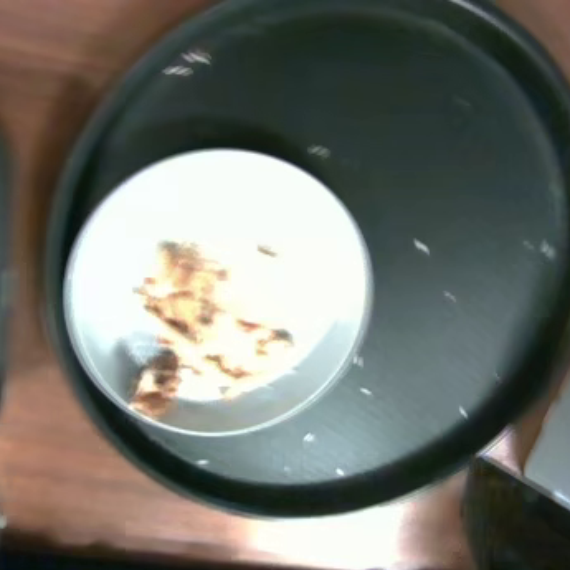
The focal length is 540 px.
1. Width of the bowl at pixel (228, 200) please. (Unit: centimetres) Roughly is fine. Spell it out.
nineteen centimetres
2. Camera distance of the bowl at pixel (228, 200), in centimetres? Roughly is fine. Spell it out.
thirty-three centimetres
